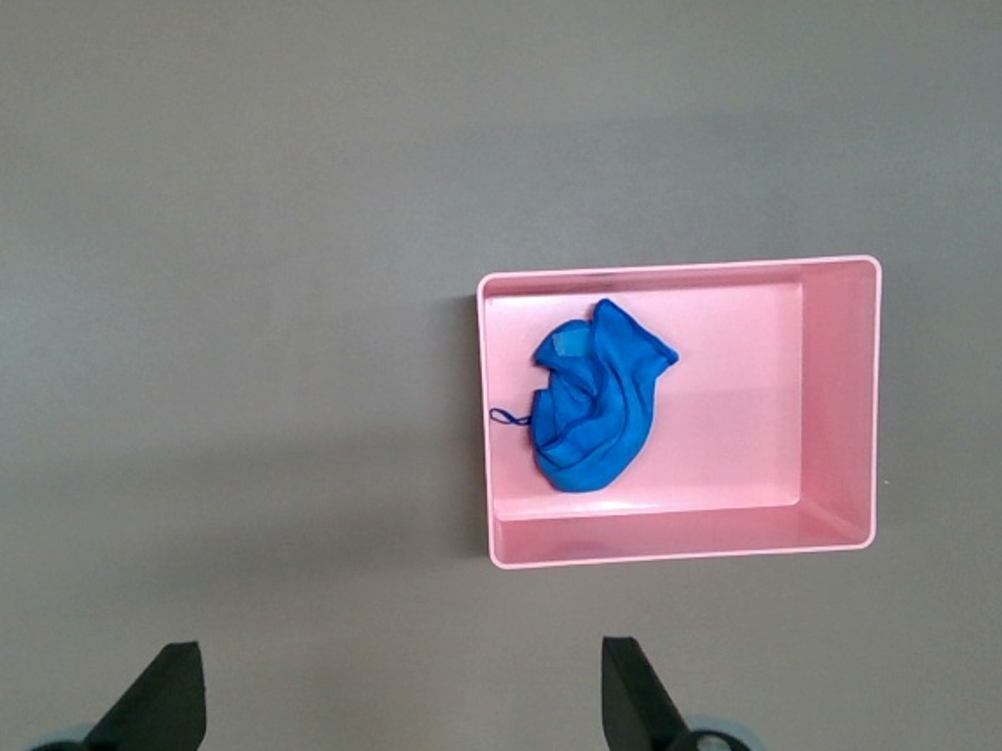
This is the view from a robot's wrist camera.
What depth does the camera see the pink bin at in centimeters? Just the number.
Answer: 64.9
Tell me the width of the blue cloth in the real world. [centimeters] Just the number.
Answer: 12.9
How far away does the blue cloth sit from the point where this was shot in centimeters? Just the number.
Answer: 61.7
